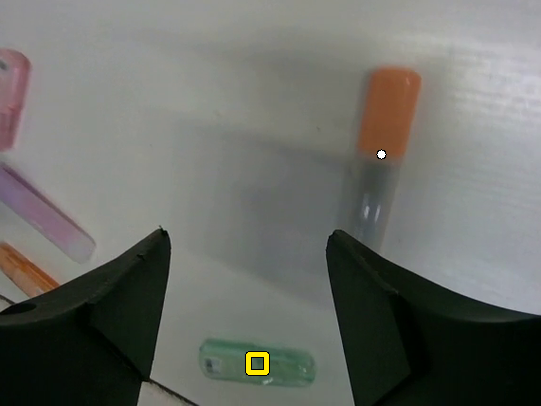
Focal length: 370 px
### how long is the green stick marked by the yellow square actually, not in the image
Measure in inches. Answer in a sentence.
The estimated length of the green stick marked by the yellow square is 3.3 inches.

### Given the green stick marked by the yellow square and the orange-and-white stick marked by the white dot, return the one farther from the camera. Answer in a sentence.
Between the green stick marked by the yellow square and the orange-and-white stick marked by the white dot, the object deeper in the scene is the green stick.

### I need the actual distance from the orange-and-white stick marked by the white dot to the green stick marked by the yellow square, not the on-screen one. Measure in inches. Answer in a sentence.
The segment joining the orange-and-white stick marked by the white dot and the green stick marked by the yellow square has a length of 6.4 inches.

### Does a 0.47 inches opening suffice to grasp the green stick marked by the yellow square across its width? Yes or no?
no

